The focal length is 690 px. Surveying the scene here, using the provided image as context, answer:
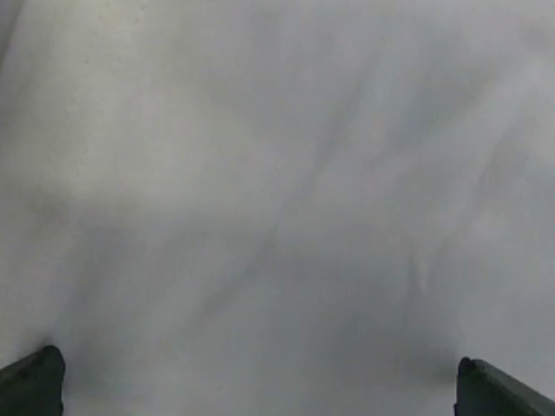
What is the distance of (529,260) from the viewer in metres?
0.148

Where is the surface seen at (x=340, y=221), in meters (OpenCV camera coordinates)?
(0.013, 0.003, 0.145)

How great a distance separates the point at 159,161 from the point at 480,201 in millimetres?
67

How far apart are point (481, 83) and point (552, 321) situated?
5.5 cm

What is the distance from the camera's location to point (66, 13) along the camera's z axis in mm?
134

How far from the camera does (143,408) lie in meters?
0.151

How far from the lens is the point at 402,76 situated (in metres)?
0.138

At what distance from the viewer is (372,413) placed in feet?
0.509

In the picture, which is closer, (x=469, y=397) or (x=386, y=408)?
(x=469, y=397)

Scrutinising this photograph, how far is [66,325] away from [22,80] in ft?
0.166

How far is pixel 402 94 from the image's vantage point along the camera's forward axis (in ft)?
0.457

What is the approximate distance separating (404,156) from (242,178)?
3.3 centimetres

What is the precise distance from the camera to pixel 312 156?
0.464 ft

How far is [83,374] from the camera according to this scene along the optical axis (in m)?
0.149

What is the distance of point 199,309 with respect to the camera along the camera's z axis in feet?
0.483

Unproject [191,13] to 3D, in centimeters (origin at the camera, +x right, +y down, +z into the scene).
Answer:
(-1.6, -3.6, 13.5)

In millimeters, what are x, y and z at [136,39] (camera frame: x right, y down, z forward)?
(-27, -32, 135)

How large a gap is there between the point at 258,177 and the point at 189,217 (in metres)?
0.016

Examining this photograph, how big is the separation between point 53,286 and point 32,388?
2.3cm
